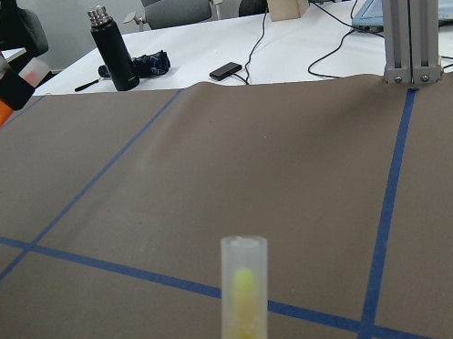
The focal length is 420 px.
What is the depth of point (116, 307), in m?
0.403
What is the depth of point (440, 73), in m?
0.555
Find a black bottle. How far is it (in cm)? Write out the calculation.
Position in the image: (105, 31)
Opposite edges: (100, 53), (123, 43)
Span in the image = sqrt((123 - 100)**2 + (53 - 43)**2) = 25 px
Real span ~ 6.8 cm
Distance = focal length * real span / span in the image = 420 * 6.8 / 25 = 114.2 cm
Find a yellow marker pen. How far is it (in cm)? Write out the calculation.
Position in the image: (242, 251)
Opposite edges: (221, 299), (266, 299)
Span in the image = 266 - 221 = 45 px
Real span ~ 1.6 cm
Distance = focal length * real span / span in the image = 420 * 1.6 / 45 = 14.9 cm
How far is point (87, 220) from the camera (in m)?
0.534
